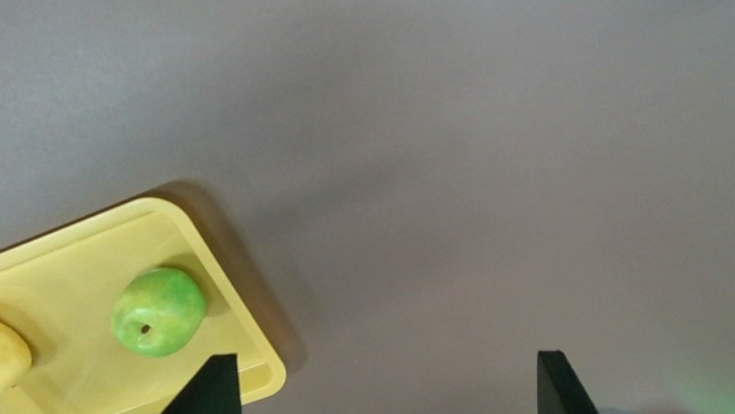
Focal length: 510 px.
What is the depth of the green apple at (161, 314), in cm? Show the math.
Physical size ≈ 7.7 cm
Edge pixels: (130, 283), (187, 341)
Size in pixels = √((187 - 130)² + (341 - 283)²) = 81 px
Distance from the camera = focal length · physical size / size in pixels = 510 · 7.7 / 81 = 48.5 cm
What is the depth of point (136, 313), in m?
0.47
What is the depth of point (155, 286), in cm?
47.8
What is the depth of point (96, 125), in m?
0.47
